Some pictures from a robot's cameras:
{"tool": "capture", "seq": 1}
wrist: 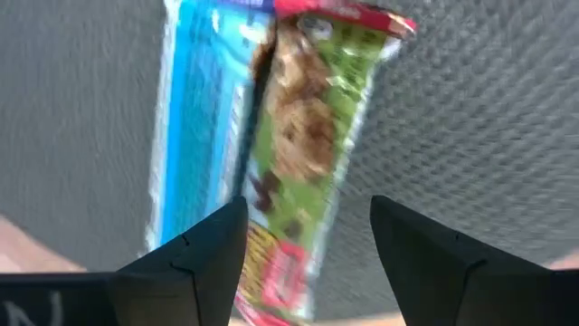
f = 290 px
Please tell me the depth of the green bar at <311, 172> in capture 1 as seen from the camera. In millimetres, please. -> 97
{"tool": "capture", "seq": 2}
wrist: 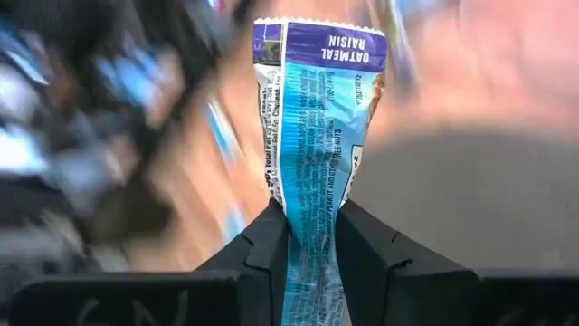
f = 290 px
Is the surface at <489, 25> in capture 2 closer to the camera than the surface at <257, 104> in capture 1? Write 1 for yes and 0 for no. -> 0
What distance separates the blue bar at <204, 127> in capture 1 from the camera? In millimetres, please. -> 105
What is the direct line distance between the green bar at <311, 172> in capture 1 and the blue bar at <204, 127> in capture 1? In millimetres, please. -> 42
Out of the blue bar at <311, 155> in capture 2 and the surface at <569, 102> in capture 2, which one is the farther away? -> surface at <569, 102> in capture 2
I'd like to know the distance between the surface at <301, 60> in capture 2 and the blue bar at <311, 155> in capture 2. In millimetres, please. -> 28
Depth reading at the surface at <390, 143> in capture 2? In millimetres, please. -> 279
